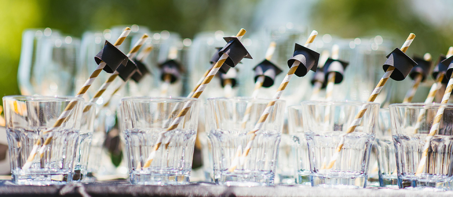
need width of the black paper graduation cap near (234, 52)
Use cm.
3 centimetres.
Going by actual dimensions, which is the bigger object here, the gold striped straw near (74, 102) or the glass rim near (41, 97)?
The gold striped straw.
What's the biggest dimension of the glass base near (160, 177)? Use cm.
6 centimetres.
